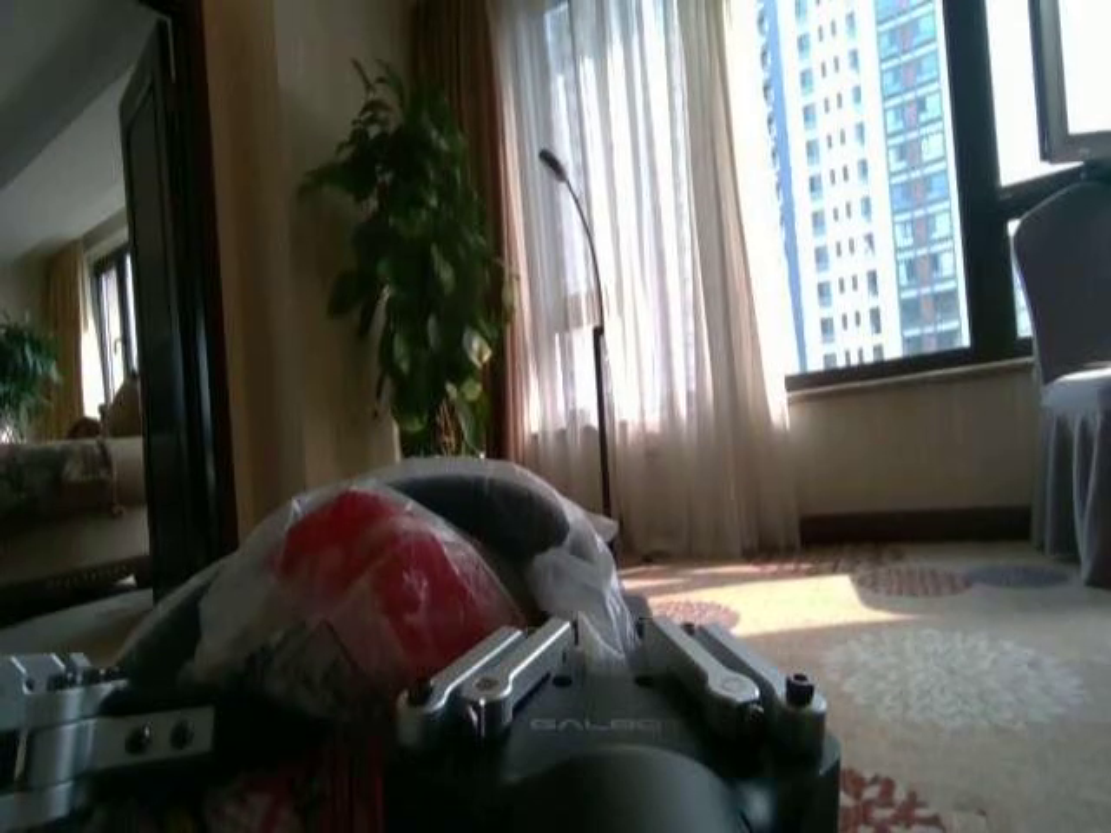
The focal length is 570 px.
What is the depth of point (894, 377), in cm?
208.9
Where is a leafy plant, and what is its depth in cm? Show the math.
Pixel: (426, 264)
Opposite edges: (336, 278), (487, 238)
Span in pixels = √((487 − 336)² + (278 − 238)²) = 156 px
Actual span ≈ 59.2 cm
Depth = focal length × actual span / span in pixels = 570 × 59.2 / 156 = 216.3 cm
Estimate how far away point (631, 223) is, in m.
2.536
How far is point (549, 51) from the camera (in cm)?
272.5
